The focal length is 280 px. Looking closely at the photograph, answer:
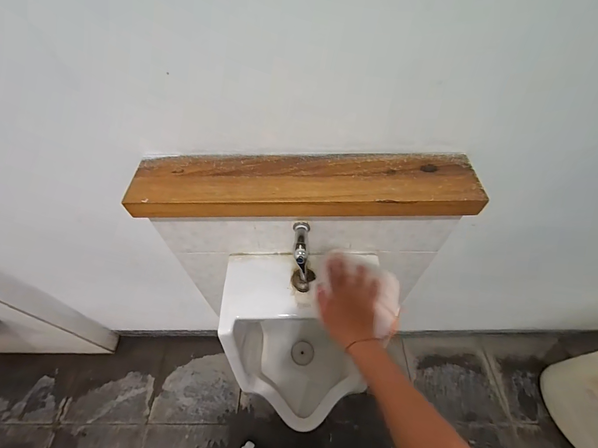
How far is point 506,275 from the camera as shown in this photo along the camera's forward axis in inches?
44.09

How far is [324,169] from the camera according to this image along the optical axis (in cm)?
50.0

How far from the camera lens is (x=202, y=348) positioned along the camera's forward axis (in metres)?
1.469

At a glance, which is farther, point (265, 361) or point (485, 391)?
point (485, 391)

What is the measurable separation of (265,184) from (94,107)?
84.1 cm

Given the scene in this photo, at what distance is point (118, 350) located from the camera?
143.9cm

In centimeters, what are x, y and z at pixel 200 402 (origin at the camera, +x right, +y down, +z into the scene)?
(-45.2, 82.0, 130.5)

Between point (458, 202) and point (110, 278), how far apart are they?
1383 millimetres

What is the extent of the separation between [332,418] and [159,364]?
86.7 centimetres

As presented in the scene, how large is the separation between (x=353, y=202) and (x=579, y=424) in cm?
143.5

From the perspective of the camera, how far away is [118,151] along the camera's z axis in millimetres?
1074

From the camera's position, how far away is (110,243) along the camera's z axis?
3.915 ft

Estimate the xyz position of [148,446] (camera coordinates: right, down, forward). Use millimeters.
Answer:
(-649, 960, 1222)

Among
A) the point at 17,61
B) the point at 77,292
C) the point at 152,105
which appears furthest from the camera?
the point at 77,292

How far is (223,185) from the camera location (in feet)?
1.567

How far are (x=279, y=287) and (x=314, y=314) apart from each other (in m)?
0.089

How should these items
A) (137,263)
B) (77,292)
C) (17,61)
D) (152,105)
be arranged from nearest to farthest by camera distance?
1. (152,105)
2. (17,61)
3. (77,292)
4. (137,263)

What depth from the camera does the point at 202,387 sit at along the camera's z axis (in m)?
1.347

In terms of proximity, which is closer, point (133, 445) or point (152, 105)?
point (152, 105)

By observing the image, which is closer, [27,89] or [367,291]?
[367,291]

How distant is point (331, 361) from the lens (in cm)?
93.7

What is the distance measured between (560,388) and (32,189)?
82.25 inches

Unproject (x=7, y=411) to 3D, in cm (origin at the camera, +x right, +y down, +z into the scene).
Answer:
(-134.8, 87.0, 131.4)
